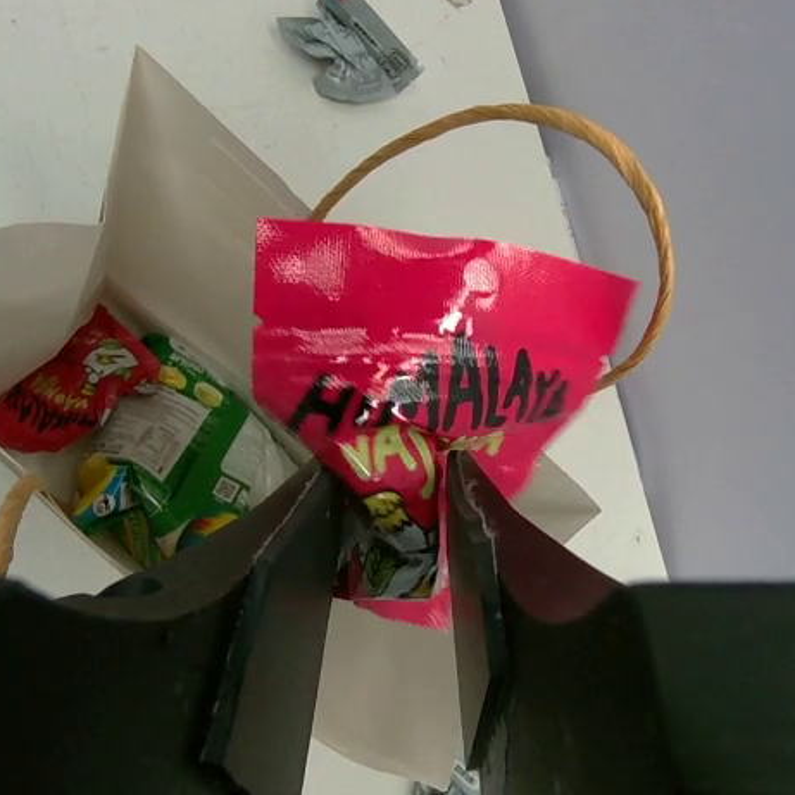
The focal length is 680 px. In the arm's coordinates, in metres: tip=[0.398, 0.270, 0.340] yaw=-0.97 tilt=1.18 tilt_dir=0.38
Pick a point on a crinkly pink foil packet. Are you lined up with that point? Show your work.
Crinkly pink foil packet: at (431, 373)
Going straight down, the gripper lands at: (394, 466)
Offset right in the image ≈ -0.006 m, after correcting for the viewing angle (in raw pixels, the point is right of the landing spot)
Offset up in the image ≈ 0.014 m
Image right, in the arm's axes = (cos(yaw), sin(yaw)) = (cos(-0.97), sin(-0.97)) = (0.565, -0.825)
Image up, in the arm's axes = (-sin(yaw), cos(yaw)) = (0.825, 0.565)
Move = offset right × image right + offset up × image up = -0.006 × (0.565, -0.825) + 0.014 × (0.825, 0.565) = (0.008, 0.013) m
New position = tip + move = (0.398, 0.270) + (0.008, 0.013) = (0.406, 0.283) m
Distance to move = √(0.008² + 0.013²) = 0.015 m
Lined up (within 0.02 m)? 0.015 < 0.02, so yes
